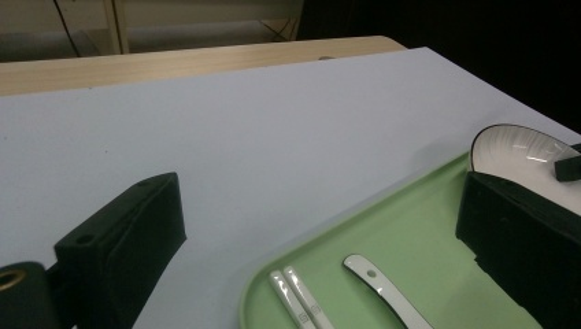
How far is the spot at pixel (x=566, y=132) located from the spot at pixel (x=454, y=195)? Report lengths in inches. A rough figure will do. 13 in
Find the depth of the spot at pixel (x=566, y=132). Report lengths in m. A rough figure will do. 0.47 m
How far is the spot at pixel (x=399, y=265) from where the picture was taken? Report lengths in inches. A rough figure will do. 9 in
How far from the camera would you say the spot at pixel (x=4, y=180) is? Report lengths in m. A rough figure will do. 0.20 m
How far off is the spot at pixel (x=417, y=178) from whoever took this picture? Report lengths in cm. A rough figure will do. 28 cm
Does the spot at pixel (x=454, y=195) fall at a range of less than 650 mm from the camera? Yes
